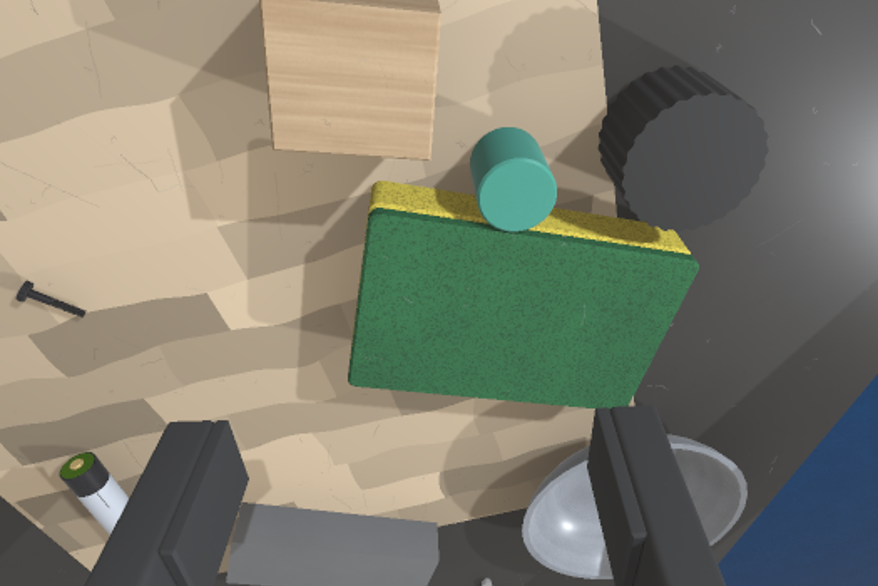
Q1. Which one is the hand closer to, the block located at [350, 66] or the battery located at [94, 488]?
A1. The block

Q2. Along the direction of approach, how far does the block located at [331, 551] lie ahead of the tips in mm?
A2. 83 mm

Q3. Compute the lateral displacement of the bolt located at [47, 300] from the center of the fingertips. In mm, please.
A3. Left: 129 mm

Q4. how much left or right till im lined up with the cap located at [681, 148]
In mm, please.
A4. Right: 71 mm

Q5. right shift needed to reach the point at [470, 499]?
A5. Yes

Q6. How far left/right must the TCP travel to sit in line with the sponge located at [510, 302] in mm?
A6. Right: 26 mm

